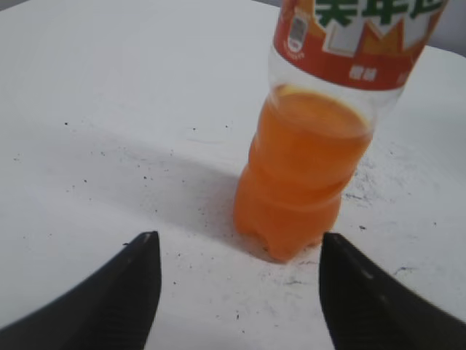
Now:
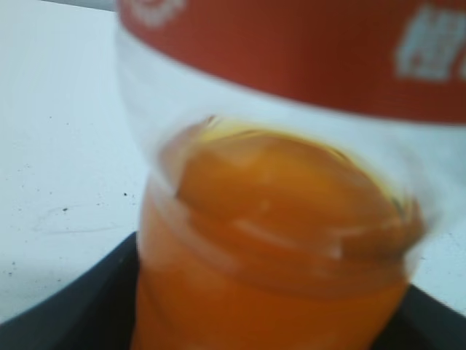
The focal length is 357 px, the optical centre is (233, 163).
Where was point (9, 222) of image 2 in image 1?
[167, 130]
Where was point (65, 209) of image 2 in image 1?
[194, 129]
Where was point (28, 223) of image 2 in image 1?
[176, 132]
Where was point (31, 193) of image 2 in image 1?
[175, 117]
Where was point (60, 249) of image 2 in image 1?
[194, 147]
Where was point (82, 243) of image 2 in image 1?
[205, 147]
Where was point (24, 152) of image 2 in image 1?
[168, 93]
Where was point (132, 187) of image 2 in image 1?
[231, 122]
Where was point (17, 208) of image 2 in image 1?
[169, 124]
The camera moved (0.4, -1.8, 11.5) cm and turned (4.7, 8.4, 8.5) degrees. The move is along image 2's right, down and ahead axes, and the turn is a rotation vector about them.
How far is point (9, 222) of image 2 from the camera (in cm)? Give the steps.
Match in image 1: (167, 130)
Lens distortion: small
Corrected for the turn = (167, 130) rotated by (-4.7, -8.4, -8.5) degrees = (109, 173)
Disparity in x = 109 - 9 = 100 px
Pixels from centre = 109 - 233 = -124 px
Depth = (focal length × move right - pixels from centre × move ahead) / disparity = (357 × 0.4 - (-124) × 11.5) / 100 = (142.8 - (-1426)) / 100 = 1568.8 / 100 = 15.7 cm
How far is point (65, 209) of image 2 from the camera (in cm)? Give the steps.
Match in image 1: (194, 129)
Lens distortion: small
Corrected for the turn = (194, 129) rotated by (-4.7, -8.4, -8.5) degrees = (138, 168)
Disparity in x = 138 - 65 = 73 px
Pixels from centre = 138 - 233 = -95 px
Depth = (focal length × move right - pixels from centre × move ahead) / disparity = (357 × 0.4 - (-95) × 11.5) / 73 = (142.8 - (-1092.5)) / 73 = 1235.3 / 73 = 16.9 cm
